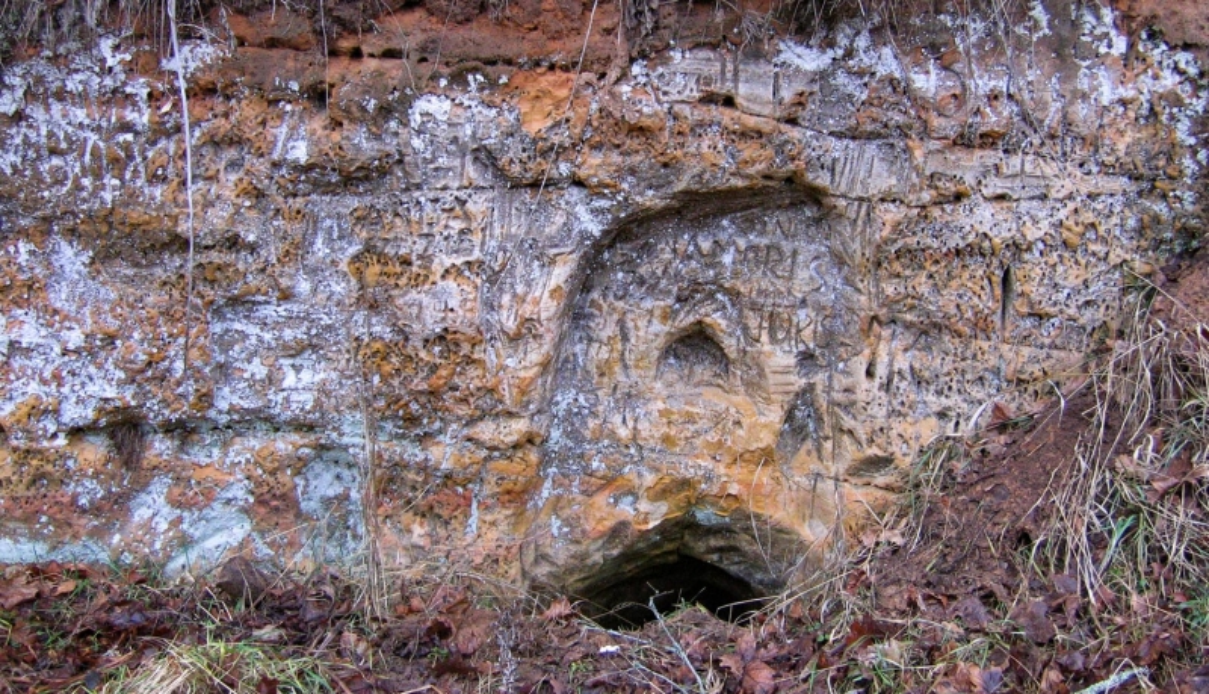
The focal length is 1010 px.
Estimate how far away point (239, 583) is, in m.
2.963
